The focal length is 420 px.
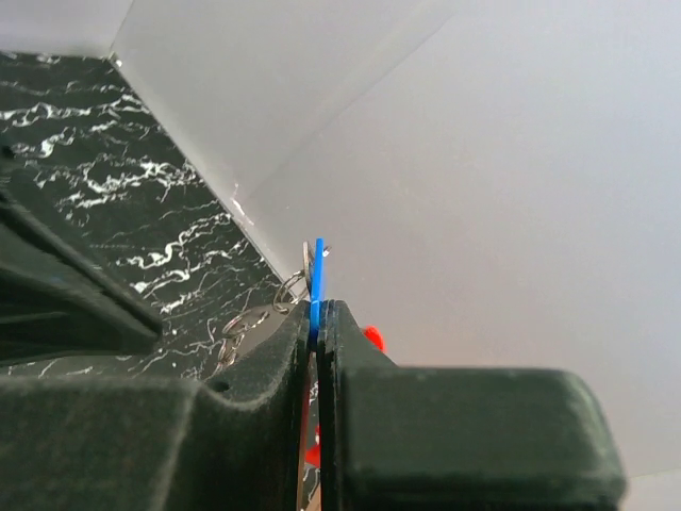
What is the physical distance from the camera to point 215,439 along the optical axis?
4.0 cm

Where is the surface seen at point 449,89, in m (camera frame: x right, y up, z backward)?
(0.161, 0.252, -0.620)

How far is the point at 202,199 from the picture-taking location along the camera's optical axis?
0.77m

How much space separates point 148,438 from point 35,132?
73.3 centimetres

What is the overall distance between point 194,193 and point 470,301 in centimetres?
53.0

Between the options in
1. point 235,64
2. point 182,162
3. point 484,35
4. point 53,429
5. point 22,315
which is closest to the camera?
point 53,429

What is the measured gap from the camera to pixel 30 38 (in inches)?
26.12

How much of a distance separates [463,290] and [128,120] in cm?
66.0

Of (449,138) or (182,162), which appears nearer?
(449,138)

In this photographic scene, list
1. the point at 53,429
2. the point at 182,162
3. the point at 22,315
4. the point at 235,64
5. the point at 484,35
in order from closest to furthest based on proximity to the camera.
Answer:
1. the point at 53,429
2. the point at 22,315
3. the point at 484,35
4. the point at 235,64
5. the point at 182,162

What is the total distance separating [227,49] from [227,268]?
384 mm

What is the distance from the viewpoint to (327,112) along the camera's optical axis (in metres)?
0.70

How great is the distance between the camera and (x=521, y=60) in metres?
0.57

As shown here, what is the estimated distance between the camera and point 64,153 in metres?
0.61

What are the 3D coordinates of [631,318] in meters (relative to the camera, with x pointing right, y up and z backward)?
(0.435, -0.089, -0.621)

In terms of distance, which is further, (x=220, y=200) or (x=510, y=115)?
(x=220, y=200)

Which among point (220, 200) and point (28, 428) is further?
point (220, 200)

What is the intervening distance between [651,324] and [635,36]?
396mm

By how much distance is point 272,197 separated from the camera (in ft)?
2.60

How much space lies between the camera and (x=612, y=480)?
34 millimetres

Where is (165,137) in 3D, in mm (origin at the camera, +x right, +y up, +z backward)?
(-333, 230, -787)

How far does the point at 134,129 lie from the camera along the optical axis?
740 millimetres

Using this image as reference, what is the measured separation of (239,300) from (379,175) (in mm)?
316
